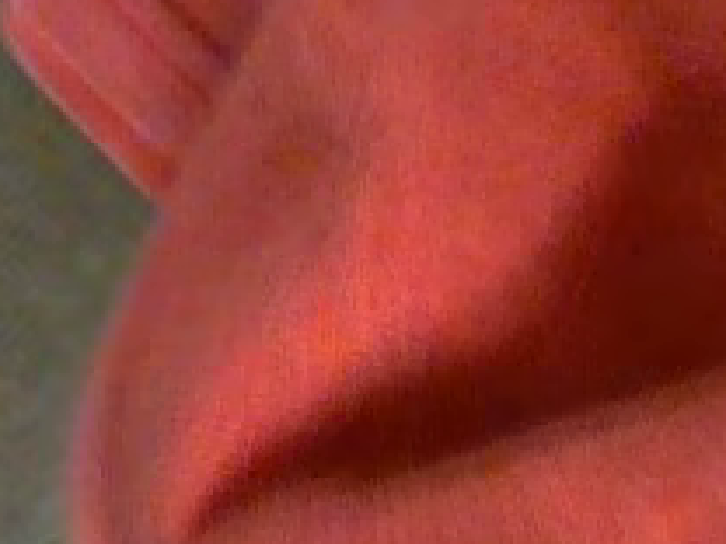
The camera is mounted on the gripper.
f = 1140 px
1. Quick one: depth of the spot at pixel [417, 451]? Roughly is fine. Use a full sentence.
Measured from the camera, the spot at pixel [417, 451] is 14 centimeters away.
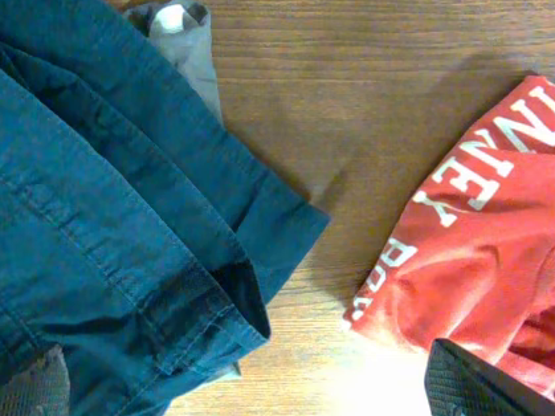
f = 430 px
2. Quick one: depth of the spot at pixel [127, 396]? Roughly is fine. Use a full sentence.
Measured from the camera, the spot at pixel [127, 396] is 21 centimeters away.
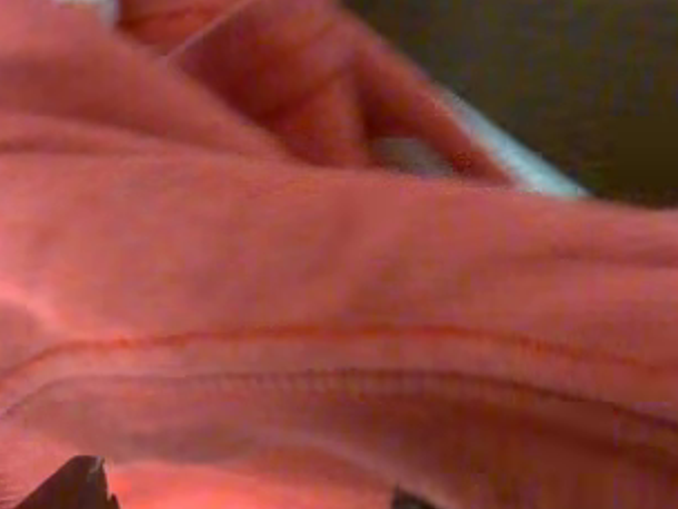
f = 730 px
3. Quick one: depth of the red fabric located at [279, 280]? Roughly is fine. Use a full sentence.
Measured from the camera, the red fabric located at [279, 280] is 8 centimeters away.
